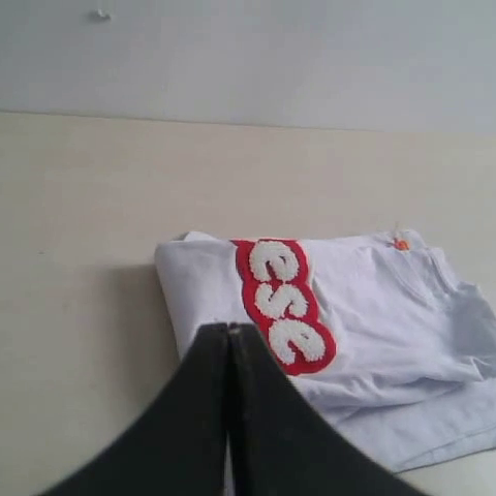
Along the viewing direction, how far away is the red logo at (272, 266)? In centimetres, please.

That's 44.0 centimetres.

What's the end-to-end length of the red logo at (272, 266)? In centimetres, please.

Approximately 11.8 centimetres.

